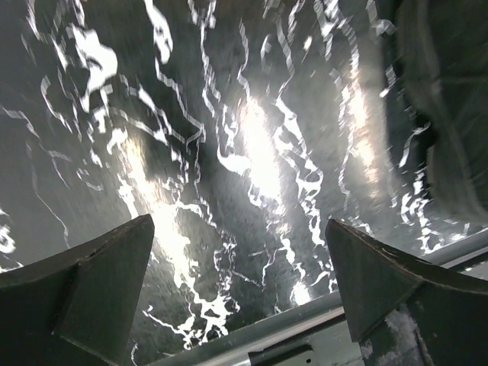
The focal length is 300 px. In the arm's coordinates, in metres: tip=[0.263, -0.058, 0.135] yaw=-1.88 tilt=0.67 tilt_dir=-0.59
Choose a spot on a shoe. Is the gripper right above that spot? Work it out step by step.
Shoe: pixel (441, 33)
Spot straight below the gripper: (213, 175)
Error right in the picture ≈ 0.178 m
Error up in the picture ≈ 0.120 m
Picture right, in the arm's axes = (cos(yaw), sin(yaw)) = (cos(-1.88), sin(-1.88)) = (-0.304, -0.953)
Picture up, in the arm's axes = (-sin(yaw), cos(yaw)) = (0.953, -0.304)
Move = error right * picture right + error up * picture up = 0.178 * (-0.304, -0.953) + 0.120 * (0.953, -0.304) = (0.060, -0.206) m
Goal = tip + move = (0.263, -0.058) + (0.060, -0.206) = (0.323, -0.264) m
Length of the move = sqrt(0.060^2 + (-0.206)^2) = 0.215 m
Lined up (within 0.02 m)? 0.215 >= 0.02, so no
